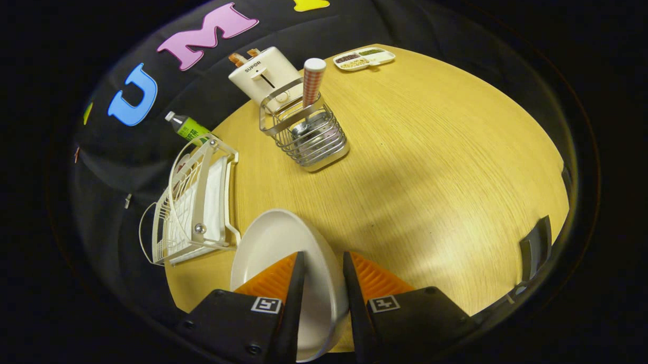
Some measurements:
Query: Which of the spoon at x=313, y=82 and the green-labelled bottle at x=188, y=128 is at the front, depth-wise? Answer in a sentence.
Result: Out of the spoon at x=313, y=82 and the green-labelled bottle at x=188, y=128, closest to the camera is the spoon.
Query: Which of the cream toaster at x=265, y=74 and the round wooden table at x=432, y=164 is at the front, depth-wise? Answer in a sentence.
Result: Out of the cream toaster at x=265, y=74 and the round wooden table at x=432, y=164, closest to the camera is the round wooden table.
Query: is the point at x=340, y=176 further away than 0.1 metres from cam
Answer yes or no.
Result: Yes.
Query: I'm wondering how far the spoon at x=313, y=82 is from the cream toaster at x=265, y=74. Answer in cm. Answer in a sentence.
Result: In the real scene, the cream toaster at x=265, y=74 and the spoon at x=313, y=82 are separated by 25.4 centimetres, point to point.
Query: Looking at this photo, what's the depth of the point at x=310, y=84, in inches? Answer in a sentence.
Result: Measured from the camera, the point at x=310, y=84 is 4.0 inches away.
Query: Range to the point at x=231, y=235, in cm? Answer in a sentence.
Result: The range from the camera to the point at x=231, y=235 is 24.6 centimetres.
